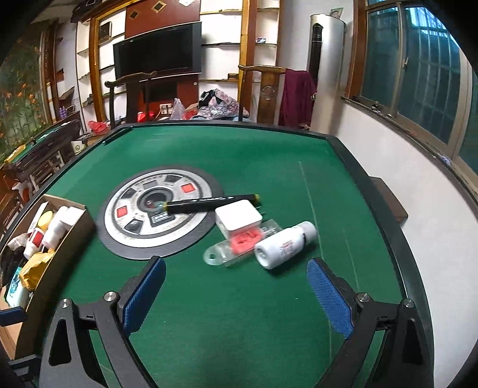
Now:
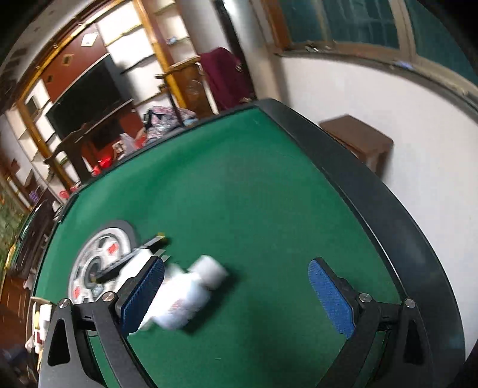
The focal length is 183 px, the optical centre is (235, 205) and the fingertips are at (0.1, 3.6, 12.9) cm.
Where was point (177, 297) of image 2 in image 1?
[288, 239]
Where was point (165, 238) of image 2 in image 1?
[258, 199]
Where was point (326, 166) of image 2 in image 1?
[373, 204]
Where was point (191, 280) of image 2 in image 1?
[298, 231]
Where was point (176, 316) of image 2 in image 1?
[283, 253]
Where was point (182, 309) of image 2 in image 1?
[289, 249]
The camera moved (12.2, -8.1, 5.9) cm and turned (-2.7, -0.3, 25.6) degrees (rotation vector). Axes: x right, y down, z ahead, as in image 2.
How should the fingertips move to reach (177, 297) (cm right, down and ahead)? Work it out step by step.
Match in image 1: (288, 239)
Lens distortion: too large to triangulate
Depth ≈ 14.0 cm
Right of the camera ≈ -5.1 cm
Down from the camera ≈ 8.0 cm
Offset = (right, down, depth) − fingertips = (-5.1, 8.0, 14.0) − (0.1, 3.6, 12.9) = (-5.2, 4.4, 1.1) cm
Would closing now pinch that exact spot? no
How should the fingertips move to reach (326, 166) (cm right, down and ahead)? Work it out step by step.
Match in image 1: (373, 204)
Lens distortion: too large to triangulate
Depth ≈ 23.3 cm
Right of the camera ≈ 12.8 cm
Down from the camera ≈ -5.5 cm
Offset = (right, down, depth) − fingertips = (12.8, -5.5, 23.3) − (0.1, 3.6, 12.9) = (12.7, -9.1, 10.4) cm
Would closing now pinch that exact spot? no
